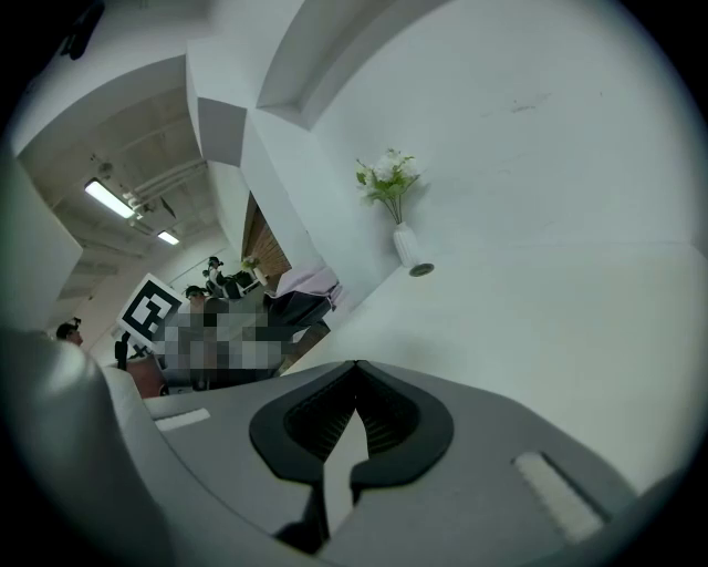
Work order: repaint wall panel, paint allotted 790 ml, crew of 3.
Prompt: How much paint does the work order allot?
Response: 790 ml

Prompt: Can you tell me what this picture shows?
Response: A wide-angle view past a gripper's dark jaws shows a white vase of white flowers on a pale surface, with people, a black-and-white square marker and ceiling lights in the background.

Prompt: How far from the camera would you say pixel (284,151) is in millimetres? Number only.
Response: 449

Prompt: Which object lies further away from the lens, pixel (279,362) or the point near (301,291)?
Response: point near (301,291)

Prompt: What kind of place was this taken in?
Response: An indoor room with white walls

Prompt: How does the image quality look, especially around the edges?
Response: Fisheye distortion with dark, vignetted corners

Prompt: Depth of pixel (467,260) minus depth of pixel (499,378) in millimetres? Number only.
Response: 224

